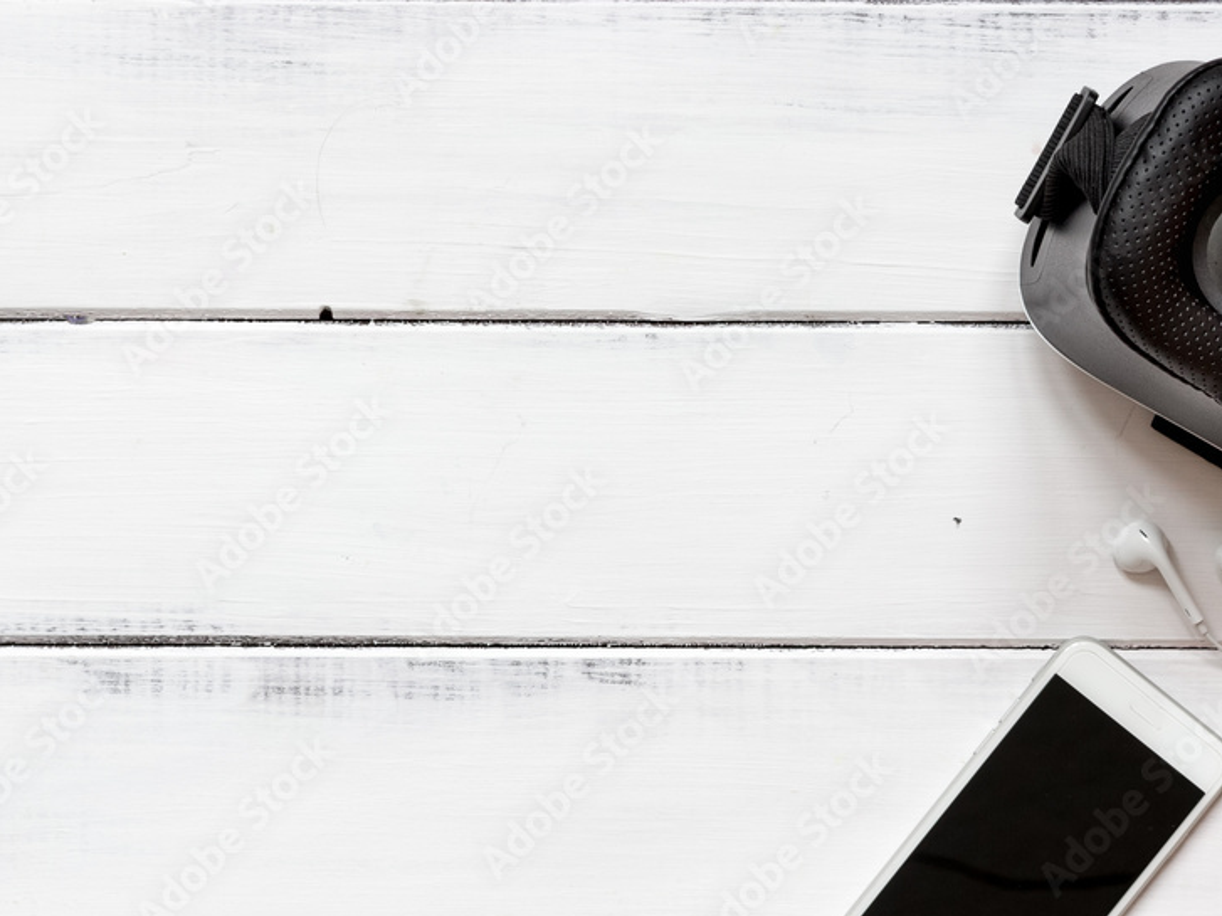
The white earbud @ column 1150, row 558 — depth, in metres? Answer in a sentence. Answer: The white earbud @ column 1150, row 558 has a depth from the camera of 0.457 metres.
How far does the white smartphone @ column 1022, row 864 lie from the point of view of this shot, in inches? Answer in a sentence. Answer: The white smartphone @ column 1022, row 864 appears at a camera distance of 18.3 inches.
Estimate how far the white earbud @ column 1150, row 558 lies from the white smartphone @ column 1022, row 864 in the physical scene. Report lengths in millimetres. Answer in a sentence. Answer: From the white smartphone @ column 1022, row 864 to the white earbud @ column 1150, row 558 it is 101 millimetres.
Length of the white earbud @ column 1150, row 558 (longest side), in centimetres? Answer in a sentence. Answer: Measured along its longest side, the white earbud @ column 1150, row 558 is about 4.1 centimetres.
